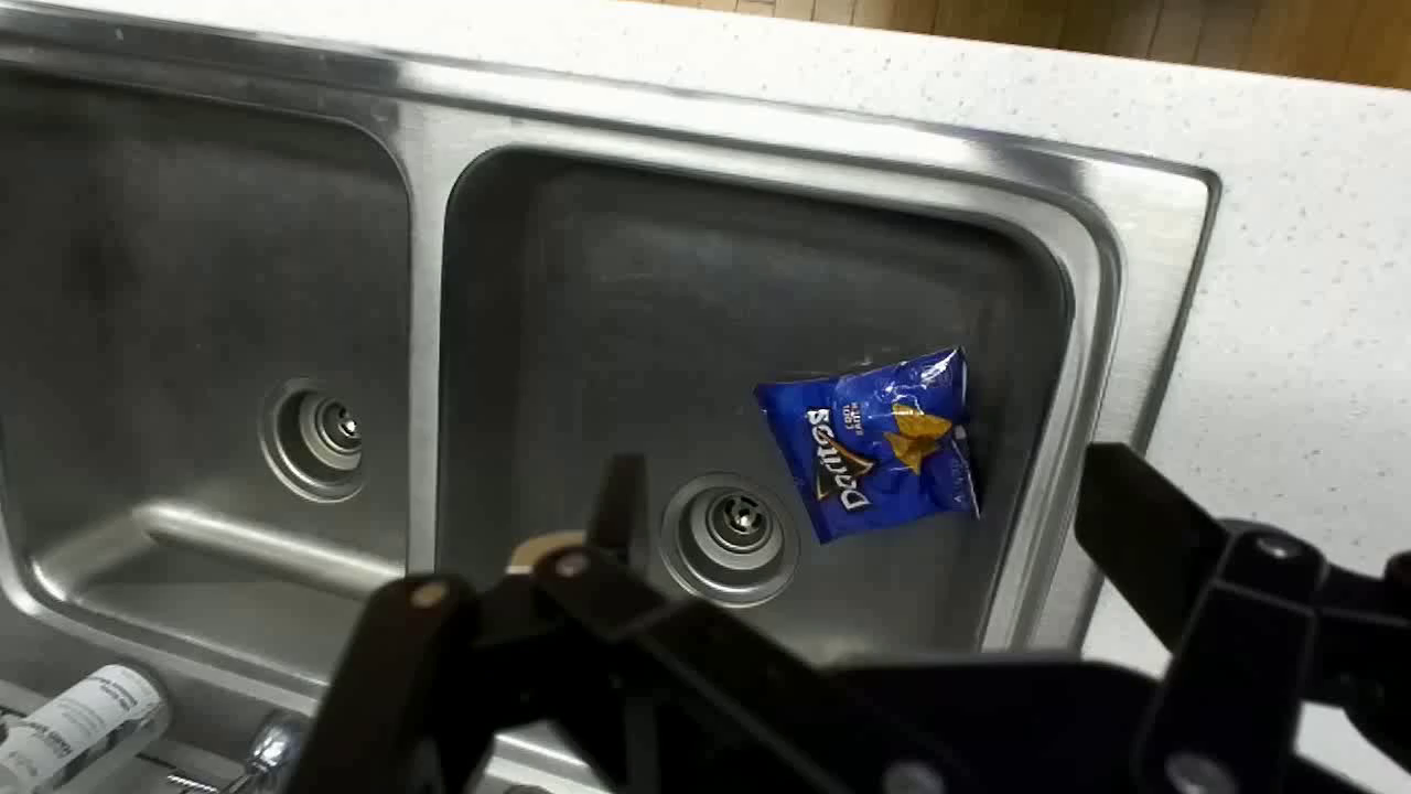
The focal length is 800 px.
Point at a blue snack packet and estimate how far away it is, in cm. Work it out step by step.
Location: (872, 446)
Edges: (787, 465), (963, 431)
Span in pixels = √((963 - 787)² + (465 - 431)²) = 179 px
Physical span ≈ 12.4 cm
Distance from the camera = focal length × physical span / span in pixels = 800 × 12.4 / 179 = 55.4 cm
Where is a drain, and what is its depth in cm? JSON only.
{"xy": [730, 538], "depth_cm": 66.9}
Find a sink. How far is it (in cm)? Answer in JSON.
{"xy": [1163, 208], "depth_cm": 38.0}
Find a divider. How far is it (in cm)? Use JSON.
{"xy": [423, 364], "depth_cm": 51.2}
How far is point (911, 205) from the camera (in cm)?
41.9
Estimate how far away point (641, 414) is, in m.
0.626
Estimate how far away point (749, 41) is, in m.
0.410
